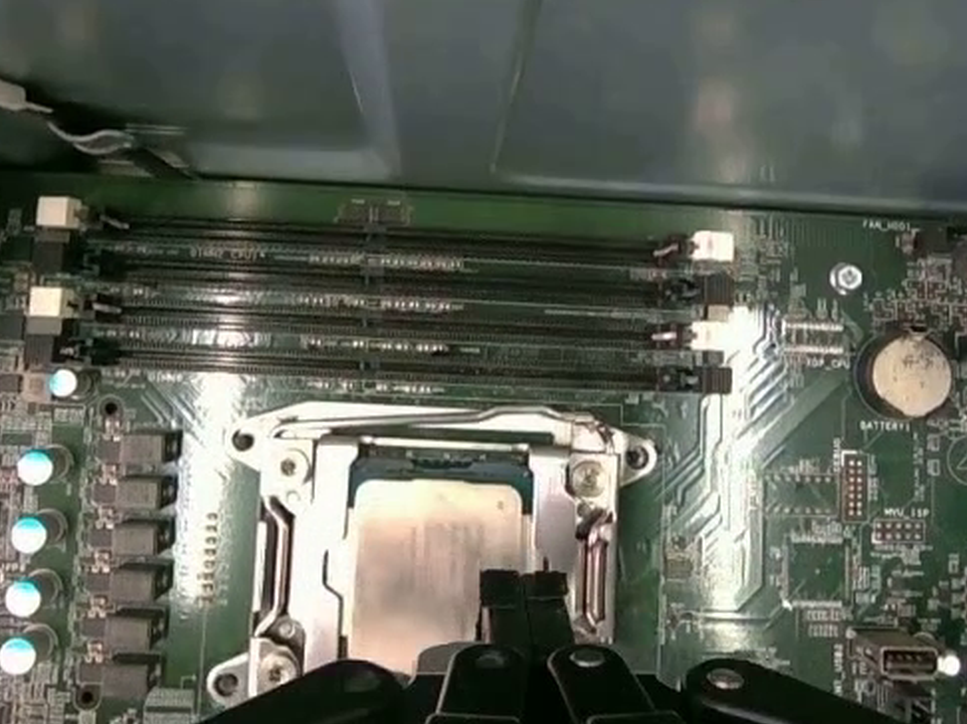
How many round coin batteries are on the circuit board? There is one coin battery on the board.
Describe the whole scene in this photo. A black gripper reaches in from the bottom edge over a green computer motherboard. A processor sits in a metal socket frame, with a row of long memory slots above it and a round coin battery to the right. A dark, smooth panel runs along the top of the view.
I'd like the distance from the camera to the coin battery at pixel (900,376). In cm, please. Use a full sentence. From the lens, the coin battery at pixel (900,376) is about 18.9 centimetres away.
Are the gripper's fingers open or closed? Closed or nearly closed
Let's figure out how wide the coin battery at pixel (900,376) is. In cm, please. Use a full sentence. The width across the coin battery at pixel (900,376) works out to 2.3 centimetres.
